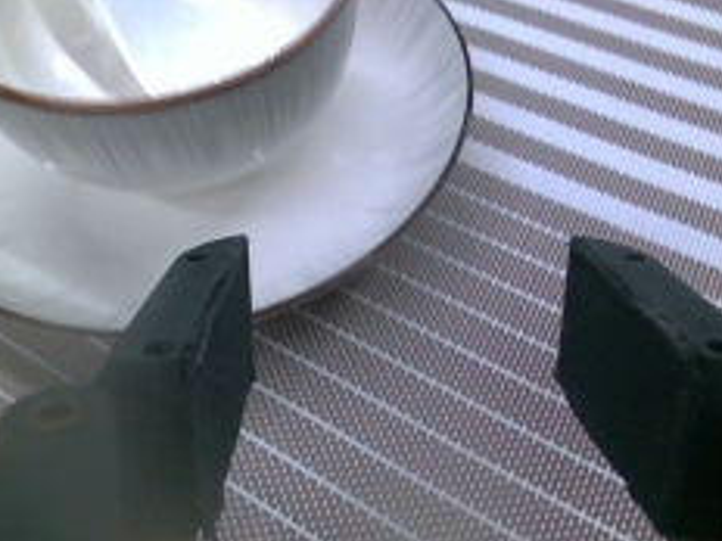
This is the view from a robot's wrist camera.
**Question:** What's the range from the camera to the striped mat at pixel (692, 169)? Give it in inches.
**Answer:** Its depth is about 9.0 in.

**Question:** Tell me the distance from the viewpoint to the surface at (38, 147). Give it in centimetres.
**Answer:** Somewhere near 16.2 cm.

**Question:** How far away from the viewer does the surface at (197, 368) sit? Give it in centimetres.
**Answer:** 7.3 cm.

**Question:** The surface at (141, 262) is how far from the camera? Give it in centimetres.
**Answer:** Approximately 20.1 cm.

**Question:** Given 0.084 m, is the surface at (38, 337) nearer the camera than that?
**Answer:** No.

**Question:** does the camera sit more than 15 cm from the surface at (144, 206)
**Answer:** Yes.

